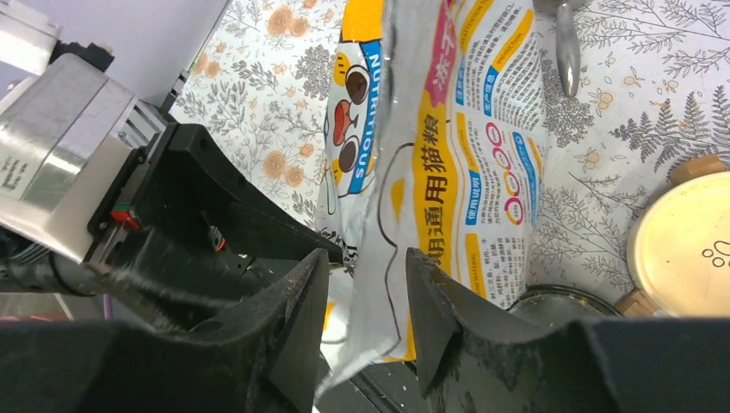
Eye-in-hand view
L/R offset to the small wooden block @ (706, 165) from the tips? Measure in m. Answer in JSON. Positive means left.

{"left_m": -0.26}

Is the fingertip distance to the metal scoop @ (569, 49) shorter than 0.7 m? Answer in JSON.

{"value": true}

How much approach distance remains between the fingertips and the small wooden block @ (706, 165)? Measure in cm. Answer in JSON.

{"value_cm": 13}

